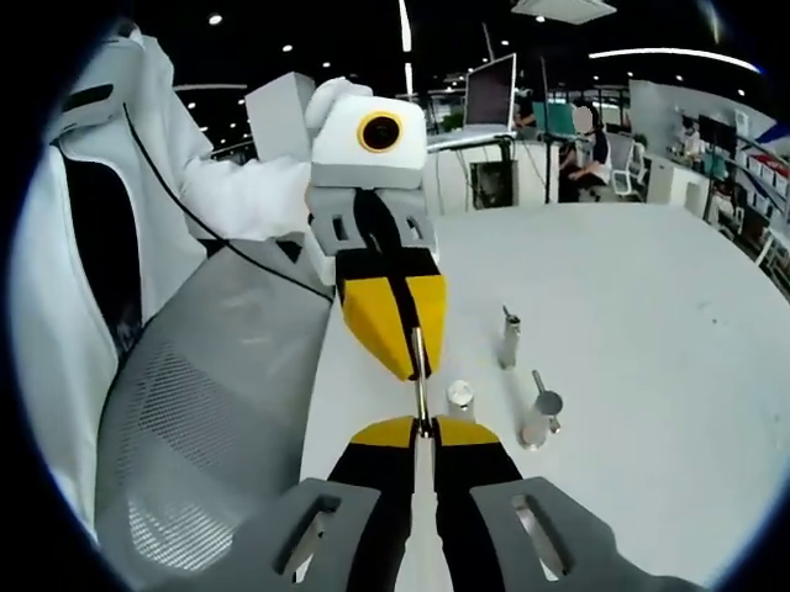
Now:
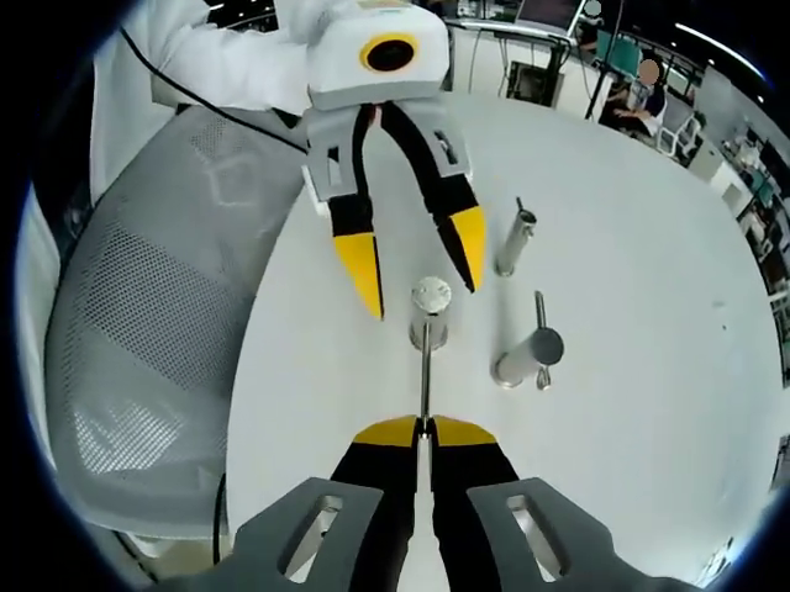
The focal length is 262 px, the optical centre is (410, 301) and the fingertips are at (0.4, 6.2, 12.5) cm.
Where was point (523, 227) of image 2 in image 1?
[512, 328]
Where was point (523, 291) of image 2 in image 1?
[526, 375]
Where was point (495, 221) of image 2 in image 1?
[492, 328]
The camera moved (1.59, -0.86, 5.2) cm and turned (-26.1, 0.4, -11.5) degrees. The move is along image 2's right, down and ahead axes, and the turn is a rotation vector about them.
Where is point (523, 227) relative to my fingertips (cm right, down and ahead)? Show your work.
Match in image 1: (512, 328)
Lens distortion: small
Corrected for the turn = (512, 328) rotated by (26.1, -0.4, 11.5) degrees = (519, 227)
Shift in x = 519 − 523 = -4 px, too small to triangulate
Depth ≈ 15.0 cm
Right of the camera ≈ 7.2 cm
Down from the camera ≈ -4.7 cm
Offset = (right, down, depth) − fingertips = (7.2, -4.7, 15.0) − (0.4, 6.2, 12.5) = (6.8, -10.9, 2.5) cm
If I closed now, would that point be between the fingertips? no
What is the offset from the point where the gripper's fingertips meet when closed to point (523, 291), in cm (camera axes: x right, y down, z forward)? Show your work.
Match in image 1: (526, 375)
Lens distortion: too large to triangulate
Depth ≈ 19.5 cm
Right of the camera ≈ 9.1 cm
Down from the camera ≈ -0.8 cm
Offset = (right, down, depth) − fingertips = (9.1, -0.8, 19.5) − (0.4, 6.2, 12.5) = (8.7, -7.0, 7.0) cm
If I closed now, would that point be between the fingertips? no
